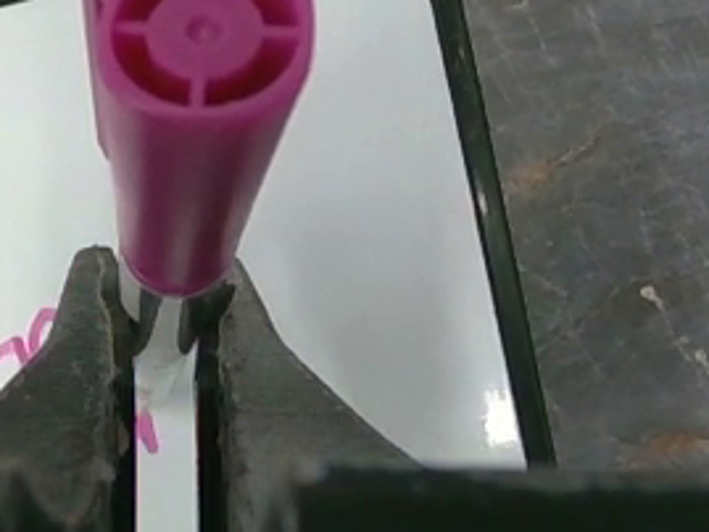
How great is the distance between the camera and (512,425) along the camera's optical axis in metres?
0.21

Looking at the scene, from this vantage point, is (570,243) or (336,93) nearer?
(336,93)

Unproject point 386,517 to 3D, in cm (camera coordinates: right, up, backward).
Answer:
(0.1, -0.8, -3.3)

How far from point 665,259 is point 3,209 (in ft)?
0.80

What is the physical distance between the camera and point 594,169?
38.1cm

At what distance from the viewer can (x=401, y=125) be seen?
0.651 feet

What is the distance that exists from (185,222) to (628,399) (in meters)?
0.30

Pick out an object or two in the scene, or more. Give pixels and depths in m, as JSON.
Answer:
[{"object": "magenta marker", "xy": [196, 114], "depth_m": 0.061}]

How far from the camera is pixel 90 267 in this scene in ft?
0.45

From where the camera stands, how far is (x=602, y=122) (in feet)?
1.27

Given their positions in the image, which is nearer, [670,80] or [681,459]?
[681,459]

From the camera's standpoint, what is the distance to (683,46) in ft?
1.30

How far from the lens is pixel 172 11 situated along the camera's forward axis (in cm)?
6.1

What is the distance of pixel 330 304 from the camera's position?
205 millimetres

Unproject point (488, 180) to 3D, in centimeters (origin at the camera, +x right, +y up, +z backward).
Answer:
(2.5, 1.7, -20.2)

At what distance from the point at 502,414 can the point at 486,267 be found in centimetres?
2.9

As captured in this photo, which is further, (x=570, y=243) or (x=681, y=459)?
(x=570, y=243)
